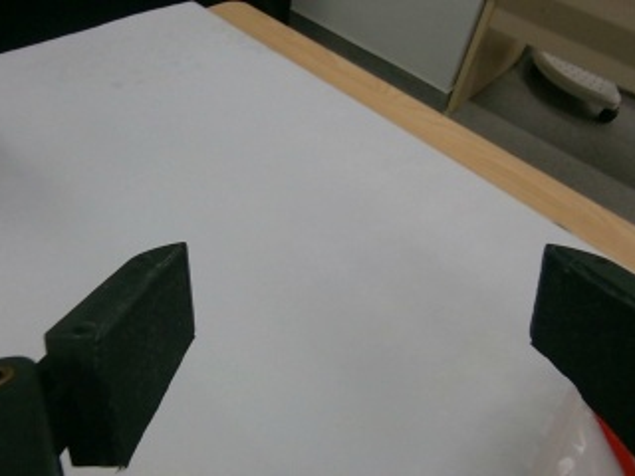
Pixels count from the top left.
**Question:** The point at (231, 50) and the point at (143, 385): which is further from the camera? Answer in a sentence.
**Answer:** The farther one is the point at (231, 50).

**Question:** distance camera the point at (368, 421)
Tell me briefly.
**Answer:** Estimated at 26.2 cm.

**Question:** Range to the point at (600, 118)? Answer in a sentence.
**Answer:** I'd estimate 162.5 cm.

**Question:** Distance of the point at (419, 141) from the lens? Tell me briefly.
**Answer:** Roughly 44.1 cm.

